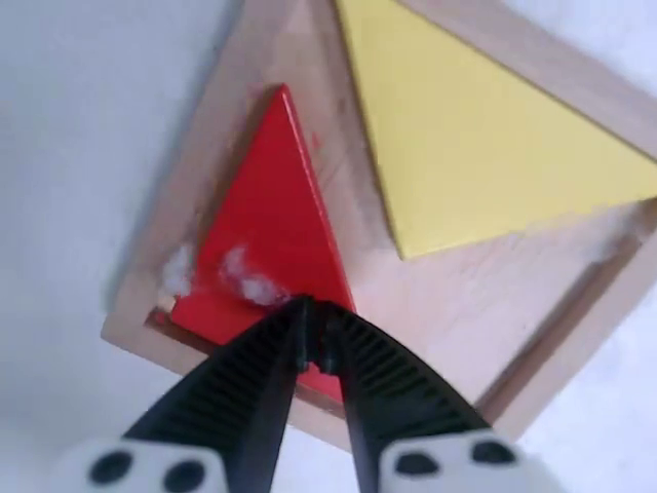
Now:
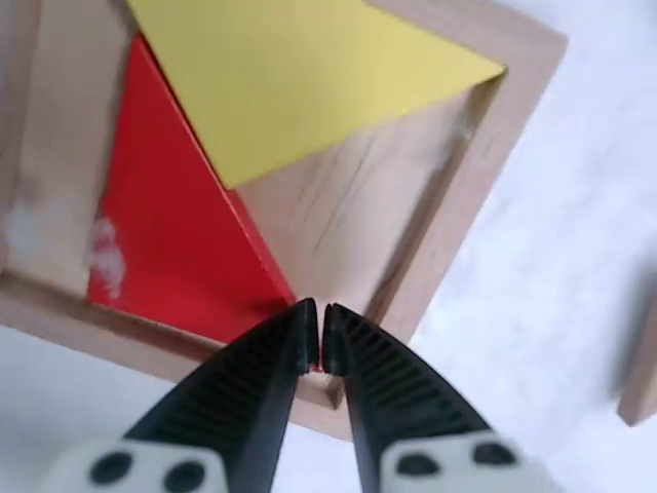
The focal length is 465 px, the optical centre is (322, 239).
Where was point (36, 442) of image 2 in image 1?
hidden
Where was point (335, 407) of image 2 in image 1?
hidden
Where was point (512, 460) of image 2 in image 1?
on the gripper
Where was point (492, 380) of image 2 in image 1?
[592, 448]
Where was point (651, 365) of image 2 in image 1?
out of view
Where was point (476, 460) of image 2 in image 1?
on the gripper
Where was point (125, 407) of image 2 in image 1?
hidden
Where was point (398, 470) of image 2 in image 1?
on the gripper
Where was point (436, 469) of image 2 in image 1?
on the gripper
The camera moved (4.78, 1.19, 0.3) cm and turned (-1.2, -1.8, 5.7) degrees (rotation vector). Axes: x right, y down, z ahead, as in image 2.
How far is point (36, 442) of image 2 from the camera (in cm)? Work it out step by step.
Match in image 1: hidden, so can't triangulate
Estimated depth ≈ 17.0 cm
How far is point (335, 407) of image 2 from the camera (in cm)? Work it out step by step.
Match in image 1: hidden, so can't triangulate
Estimated depth ≈ 14.3 cm
